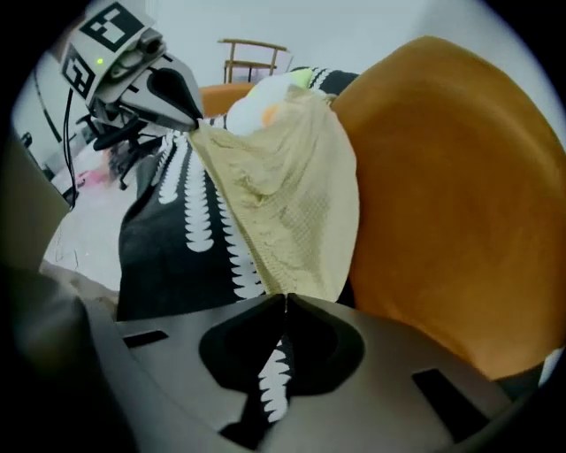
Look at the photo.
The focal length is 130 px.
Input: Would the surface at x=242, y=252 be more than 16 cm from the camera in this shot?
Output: yes
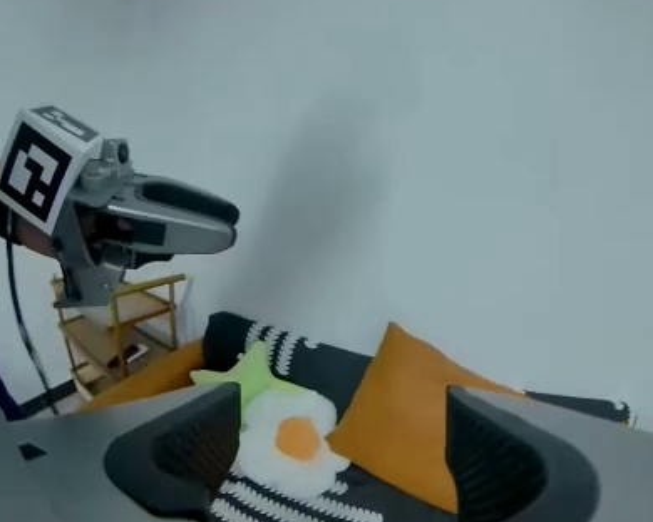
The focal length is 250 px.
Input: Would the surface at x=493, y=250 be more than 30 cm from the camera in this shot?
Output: yes
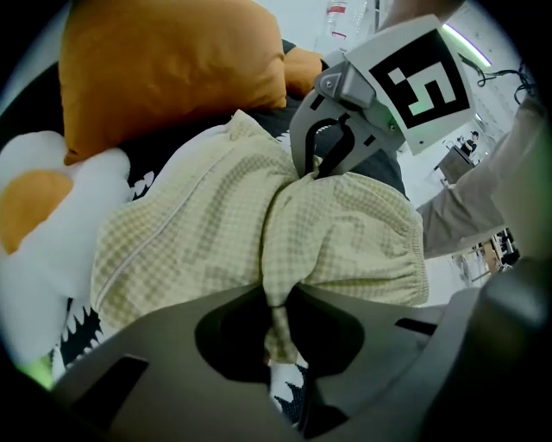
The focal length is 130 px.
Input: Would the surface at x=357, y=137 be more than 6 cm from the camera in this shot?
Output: yes
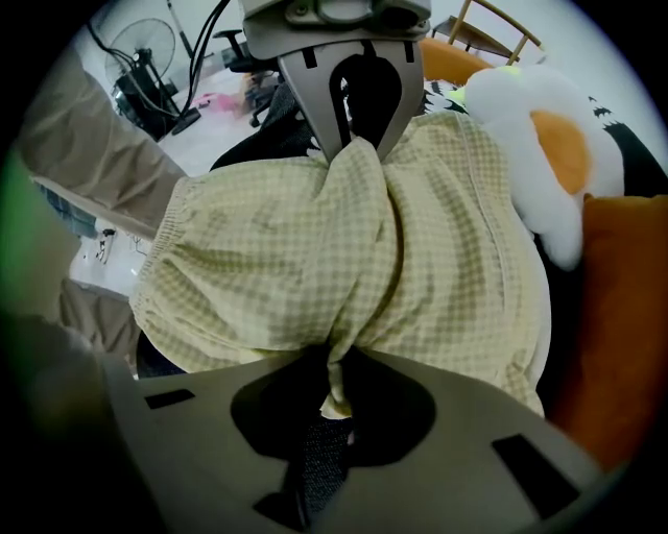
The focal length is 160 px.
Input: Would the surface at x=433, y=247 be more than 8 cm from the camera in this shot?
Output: yes
